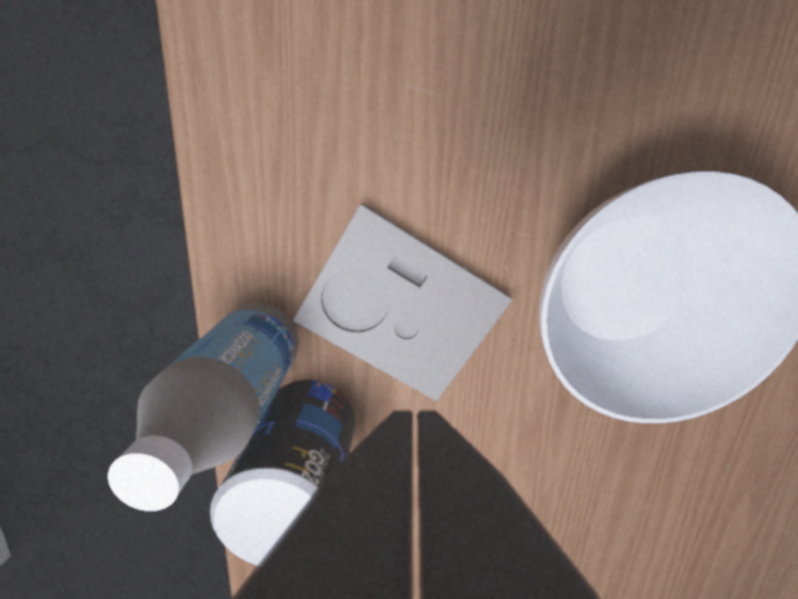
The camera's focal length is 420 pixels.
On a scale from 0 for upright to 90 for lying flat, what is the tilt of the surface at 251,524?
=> 90°.
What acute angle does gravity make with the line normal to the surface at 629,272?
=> 0°.
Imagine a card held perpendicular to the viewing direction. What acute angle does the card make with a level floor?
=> 19°.
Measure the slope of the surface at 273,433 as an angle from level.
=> 90°.
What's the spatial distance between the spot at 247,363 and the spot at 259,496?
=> 75 mm.
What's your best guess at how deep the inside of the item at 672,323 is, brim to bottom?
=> 59 mm.
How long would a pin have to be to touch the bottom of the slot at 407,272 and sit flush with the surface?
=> 9 mm.
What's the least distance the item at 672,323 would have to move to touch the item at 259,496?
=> 150 mm.
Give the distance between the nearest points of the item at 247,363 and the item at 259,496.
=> 10 mm.
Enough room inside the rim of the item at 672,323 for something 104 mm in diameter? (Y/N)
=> Y.
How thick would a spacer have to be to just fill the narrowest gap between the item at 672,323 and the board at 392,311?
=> 25 mm.
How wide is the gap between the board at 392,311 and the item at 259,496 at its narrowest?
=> 36 mm.
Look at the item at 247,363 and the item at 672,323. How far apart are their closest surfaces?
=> 169 mm.
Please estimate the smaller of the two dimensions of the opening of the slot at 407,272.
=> 10 mm.
